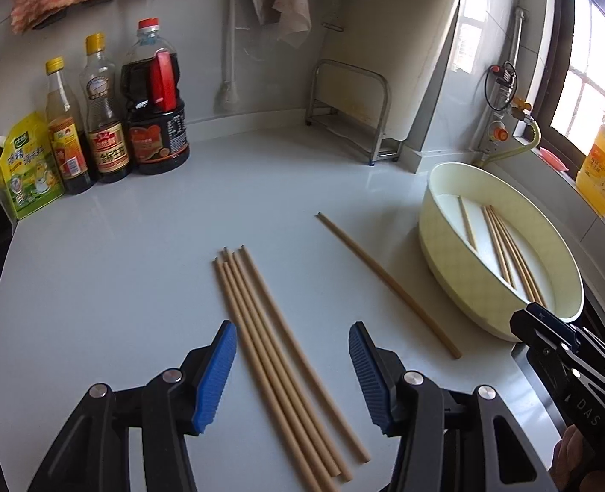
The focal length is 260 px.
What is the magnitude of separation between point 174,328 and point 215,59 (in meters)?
0.46

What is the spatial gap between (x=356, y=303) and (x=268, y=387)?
11.6 cm

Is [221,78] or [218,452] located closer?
[218,452]

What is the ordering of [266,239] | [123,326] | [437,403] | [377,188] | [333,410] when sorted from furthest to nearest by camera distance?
[377,188]
[266,239]
[123,326]
[333,410]
[437,403]

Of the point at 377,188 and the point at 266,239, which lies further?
the point at 377,188

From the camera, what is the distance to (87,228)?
27.2 centimetres

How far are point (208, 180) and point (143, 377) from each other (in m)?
0.29

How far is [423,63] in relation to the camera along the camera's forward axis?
0.30 meters

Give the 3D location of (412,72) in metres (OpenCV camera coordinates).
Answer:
(0.177, -0.278, 0.323)

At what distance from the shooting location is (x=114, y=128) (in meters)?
0.30

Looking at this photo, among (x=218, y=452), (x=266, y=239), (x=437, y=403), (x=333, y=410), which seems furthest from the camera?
(x=266, y=239)

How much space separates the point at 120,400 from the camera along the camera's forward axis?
6.0 centimetres

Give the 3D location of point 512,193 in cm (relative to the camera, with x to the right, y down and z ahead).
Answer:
(36.9, -9.8, 34.3)

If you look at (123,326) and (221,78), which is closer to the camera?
(123,326)

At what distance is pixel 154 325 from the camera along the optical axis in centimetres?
20.3

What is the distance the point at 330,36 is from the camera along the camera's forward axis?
1.398 ft

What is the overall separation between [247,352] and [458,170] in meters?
0.39

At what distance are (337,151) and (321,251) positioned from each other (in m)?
0.28

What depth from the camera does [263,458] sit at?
0.14 metres

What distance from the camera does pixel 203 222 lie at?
0.30 meters

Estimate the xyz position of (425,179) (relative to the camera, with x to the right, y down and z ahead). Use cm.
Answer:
(23.8, -13.0, 45.8)

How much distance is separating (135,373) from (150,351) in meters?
0.03

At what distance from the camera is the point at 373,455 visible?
148mm
